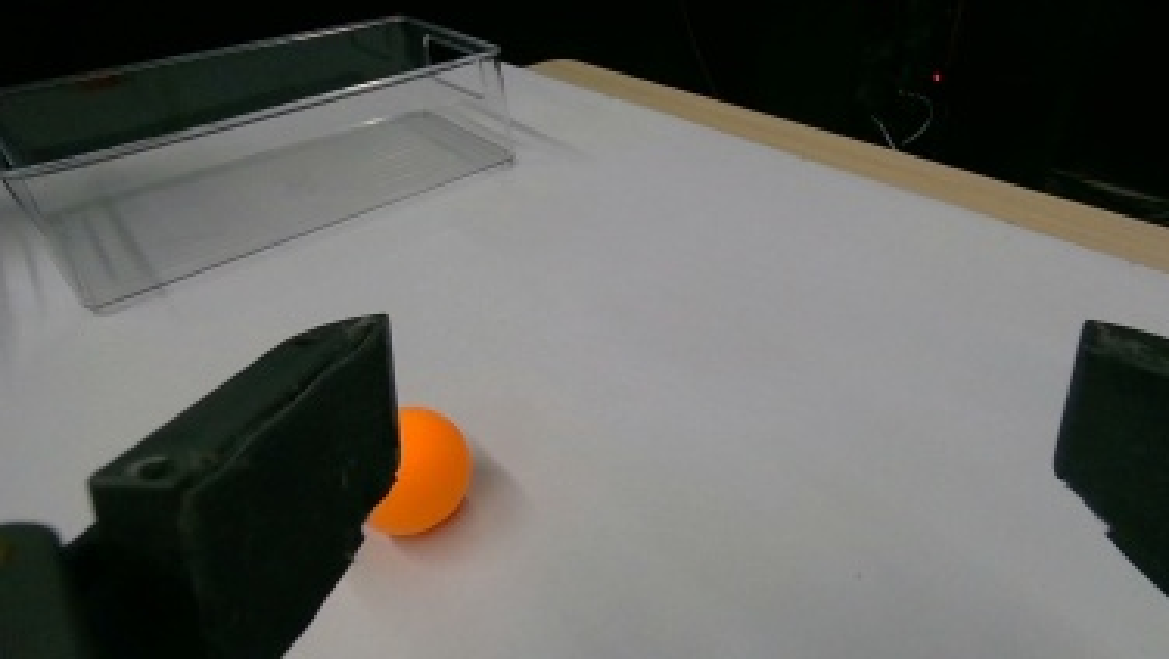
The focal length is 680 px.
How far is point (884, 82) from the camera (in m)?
1.583
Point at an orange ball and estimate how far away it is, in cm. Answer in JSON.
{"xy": [433, 480], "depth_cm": 20.6}
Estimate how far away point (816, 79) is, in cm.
144.4
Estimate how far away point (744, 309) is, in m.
0.318
